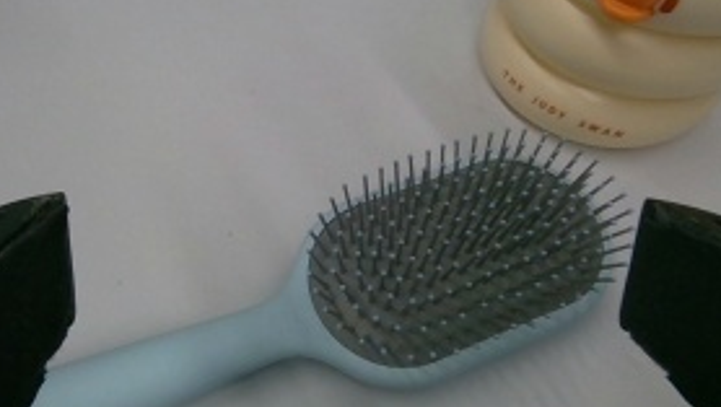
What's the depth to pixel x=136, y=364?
7.7 inches
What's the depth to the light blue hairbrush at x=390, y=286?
7.5 inches
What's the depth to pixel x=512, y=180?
8.4 inches
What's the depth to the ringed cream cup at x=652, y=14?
7.3 inches
